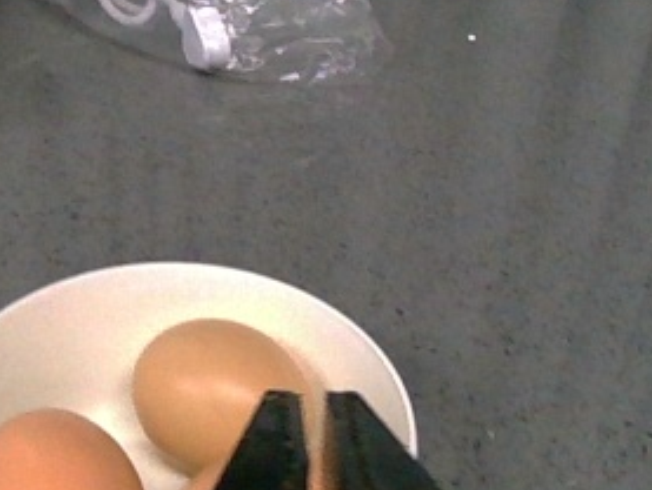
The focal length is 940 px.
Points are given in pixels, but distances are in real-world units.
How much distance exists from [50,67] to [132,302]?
263 mm

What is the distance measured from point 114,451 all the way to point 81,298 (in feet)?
0.175

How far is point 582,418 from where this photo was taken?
30.3cm

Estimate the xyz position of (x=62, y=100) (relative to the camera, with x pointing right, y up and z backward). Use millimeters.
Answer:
(-132, 72, -454)

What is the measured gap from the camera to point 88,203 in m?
0.379

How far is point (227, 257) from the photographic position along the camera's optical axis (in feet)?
1.170

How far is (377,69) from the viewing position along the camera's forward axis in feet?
1.674

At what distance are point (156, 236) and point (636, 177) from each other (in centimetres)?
21.8

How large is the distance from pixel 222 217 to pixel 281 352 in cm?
13.6

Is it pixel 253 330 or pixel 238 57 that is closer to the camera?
pixel 253 330

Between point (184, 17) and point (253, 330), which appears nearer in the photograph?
point (253, 330)

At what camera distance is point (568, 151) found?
0.453 metres

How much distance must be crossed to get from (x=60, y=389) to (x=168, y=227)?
0.406ft

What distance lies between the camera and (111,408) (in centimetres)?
26.6

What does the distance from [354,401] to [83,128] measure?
361mm

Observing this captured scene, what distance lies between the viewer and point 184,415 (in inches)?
9.42

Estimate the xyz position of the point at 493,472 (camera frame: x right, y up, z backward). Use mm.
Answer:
(47, -65, -281)

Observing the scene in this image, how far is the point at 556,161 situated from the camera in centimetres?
44.3

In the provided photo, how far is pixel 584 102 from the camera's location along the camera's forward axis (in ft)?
1.640

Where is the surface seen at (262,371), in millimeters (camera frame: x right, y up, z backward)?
(-17, -32, -244)
